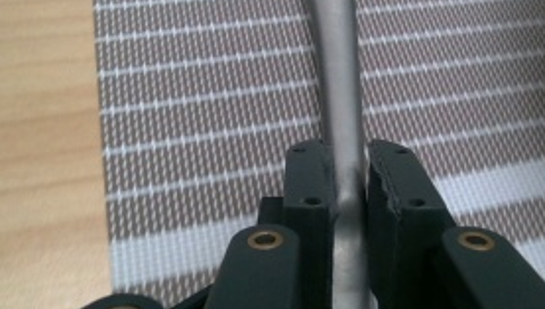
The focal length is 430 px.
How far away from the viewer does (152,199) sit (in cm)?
11.3

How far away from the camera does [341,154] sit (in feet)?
0.343

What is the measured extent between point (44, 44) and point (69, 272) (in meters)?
0.070

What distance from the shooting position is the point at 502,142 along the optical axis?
0.122m

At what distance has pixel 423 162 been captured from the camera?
0.118 metres

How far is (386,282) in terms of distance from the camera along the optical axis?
0.080 metres

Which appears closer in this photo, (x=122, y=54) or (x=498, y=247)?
(x=498, y=247)

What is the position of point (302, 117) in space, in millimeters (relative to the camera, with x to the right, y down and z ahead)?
(9, -11, 123)

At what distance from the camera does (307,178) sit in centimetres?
8.6

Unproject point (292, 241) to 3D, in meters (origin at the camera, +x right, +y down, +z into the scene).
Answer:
(0.003, 0.015, 0.072)

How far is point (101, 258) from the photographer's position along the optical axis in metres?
0.106

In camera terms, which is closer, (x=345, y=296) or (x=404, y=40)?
(x=345, y=296)

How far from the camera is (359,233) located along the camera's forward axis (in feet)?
0.319

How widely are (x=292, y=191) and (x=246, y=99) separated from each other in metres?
0.052

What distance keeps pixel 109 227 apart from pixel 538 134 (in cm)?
12.4

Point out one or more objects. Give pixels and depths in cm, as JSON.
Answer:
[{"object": "striped placemat", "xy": [197, 95], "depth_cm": 12.7}]

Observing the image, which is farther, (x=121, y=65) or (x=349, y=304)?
(x=121, y=65)
